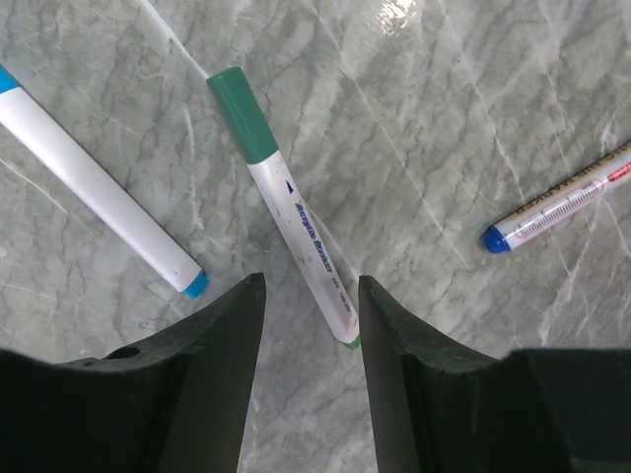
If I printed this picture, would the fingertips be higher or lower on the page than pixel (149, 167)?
lower
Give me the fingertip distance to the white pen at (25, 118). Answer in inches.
4.3
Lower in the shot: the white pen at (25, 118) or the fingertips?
the fingertips
